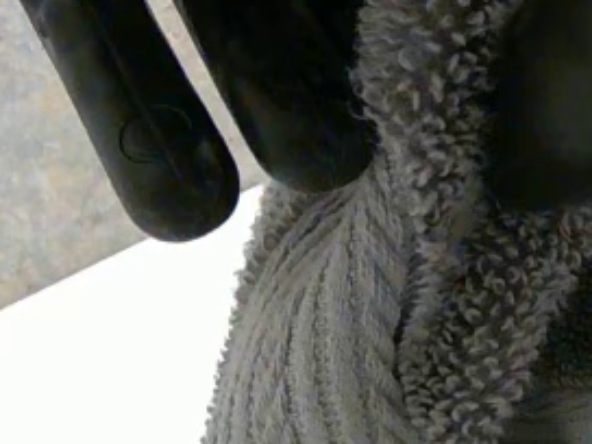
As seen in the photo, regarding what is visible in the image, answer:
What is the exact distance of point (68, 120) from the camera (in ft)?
2.037

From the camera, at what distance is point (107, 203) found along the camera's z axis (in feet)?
2.097

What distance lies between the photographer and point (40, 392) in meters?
0.504

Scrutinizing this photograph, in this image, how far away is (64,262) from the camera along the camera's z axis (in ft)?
2.094

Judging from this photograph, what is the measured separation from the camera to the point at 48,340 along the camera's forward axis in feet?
1.829

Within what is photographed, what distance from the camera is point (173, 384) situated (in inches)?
18.26

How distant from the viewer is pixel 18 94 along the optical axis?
2.000 feet

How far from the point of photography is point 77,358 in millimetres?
523
